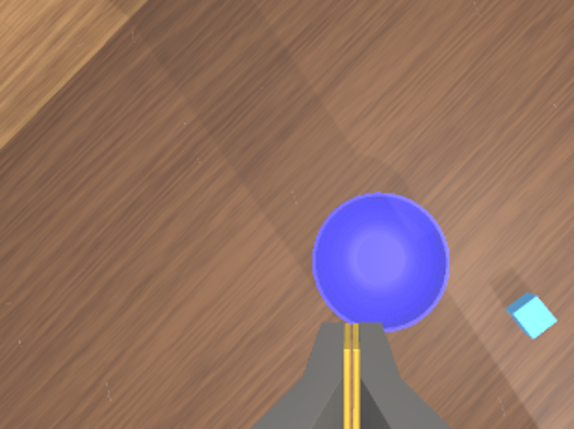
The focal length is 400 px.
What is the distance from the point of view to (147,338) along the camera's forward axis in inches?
18.62

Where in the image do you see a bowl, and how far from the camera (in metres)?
(381, 260), 0.405 metres

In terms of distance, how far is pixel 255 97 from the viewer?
1.501 ft

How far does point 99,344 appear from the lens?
488 mm

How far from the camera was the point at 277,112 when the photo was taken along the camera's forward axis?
44.9 centimetres

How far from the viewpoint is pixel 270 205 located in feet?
1.460

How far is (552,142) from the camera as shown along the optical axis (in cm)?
36.8

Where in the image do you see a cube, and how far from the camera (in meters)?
(530, 314), 0.343 meters

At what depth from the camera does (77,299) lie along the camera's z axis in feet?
1.637

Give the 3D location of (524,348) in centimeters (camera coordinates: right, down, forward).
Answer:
(23.0, 12.8, 36.7)

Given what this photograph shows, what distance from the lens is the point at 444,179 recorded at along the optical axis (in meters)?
0.396
